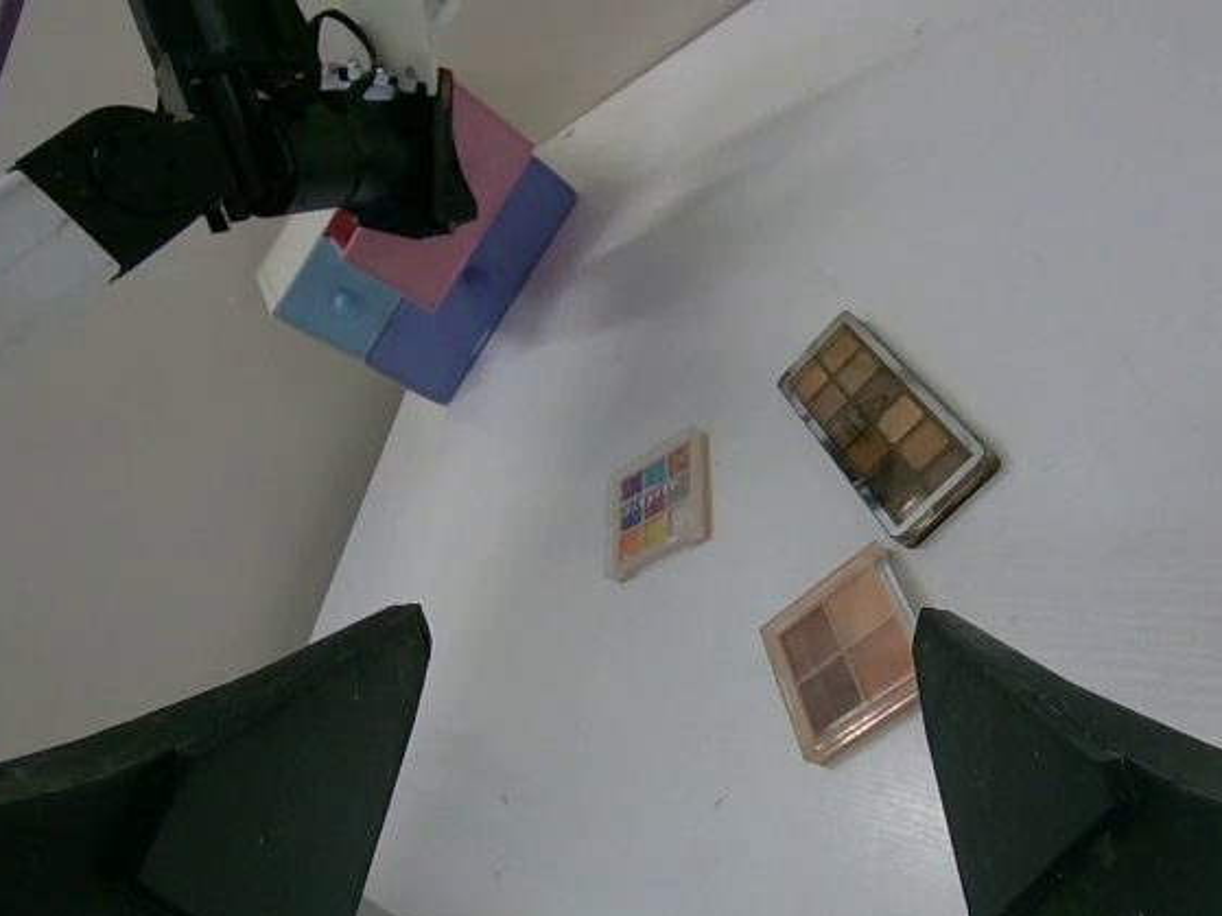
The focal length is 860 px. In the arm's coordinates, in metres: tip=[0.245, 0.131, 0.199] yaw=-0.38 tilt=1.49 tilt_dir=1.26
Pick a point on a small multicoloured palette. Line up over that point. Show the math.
Small multicoloured palette: pixel (659, 492)
Spot straight below the gripper: (1114, 829)
Error right in the image ≈ -0.195 m
Error up in the image ≈ 0.216 m
Image right, in the arm's axes = (cos(yaw), sin(yaw)) = (cos(-0.38), sin(-0.38)) = (0.929, -0.371)
Image up, in the arm's axes = (-sin(yaw), cos(yaw)) = (0.371, 0.929)
Move = error right * image right + error up * image up = -0.195 * (0.929, -0.371) + 0.216 * (0.371, 0.929) = (-0.101, 0.273) m
Goal = tip + move = (0.245, 0.131) + (-0.101, 0.273) = (0.144, 0.404) m
Distance to move = sqrt((-0.101)^2 + 0.273^2) = 0.291 m
Already lined up (within 0.02 m)? 0.291 >= 0.02, so no
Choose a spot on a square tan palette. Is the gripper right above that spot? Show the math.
Square tan palette: pixel (838, 646)
Spot straight below the gripper: (1114, 829)
Error right in the image ≈ -0.087 m
Error up in the image ≈ 0.087 m
Image right, in the arm's axes = (cos(yaw), sin(yaw)) = (cos(-0.38), sin(-0.38)) = (0.929, -0.371)
Image up, in the arm's axes = (-sin(yaw), cos(yaw)) = (0.371, 0.929)
Move = error right * image right + error up * image up = -0.087 * (0.929, -0.371) + 0.087 * (0.371, 0.929) = (-0.049, 0.113) m
Goal = tip + move = (0.245, 0.131) + (-0.049, 0.113) = (0.196, 0.244) m
Distance to move = sqrt((-0.049)^2 + 0.113^2) = 0.123 m
Lined up (within 0.02 m)? 0.123 >= 0.02, so no
